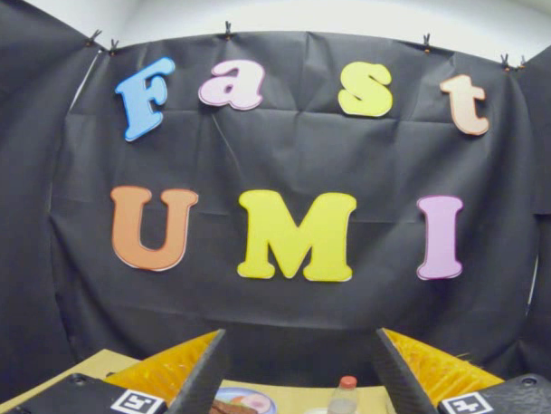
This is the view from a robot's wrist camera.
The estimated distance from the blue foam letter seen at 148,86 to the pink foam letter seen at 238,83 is 15 inches.
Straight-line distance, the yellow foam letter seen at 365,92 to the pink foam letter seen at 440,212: 20 inches.
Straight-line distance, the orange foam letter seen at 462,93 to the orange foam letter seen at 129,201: 49 inches.
